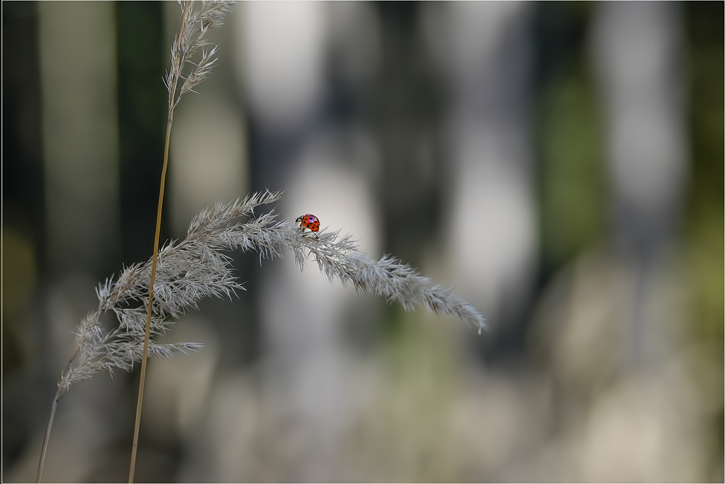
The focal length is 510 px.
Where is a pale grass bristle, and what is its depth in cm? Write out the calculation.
Pixel: (215, 278)
Edges: (82, 321), (450, 289)
Span in the image = √((450 − 82)² + (321 − 289)²) = 369 px
True span ≈ 10.5 cm
Depth = focal length × true span / span in the image = 510 × 10.5 / 369 = 14.5 cm
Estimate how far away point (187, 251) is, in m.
0.144
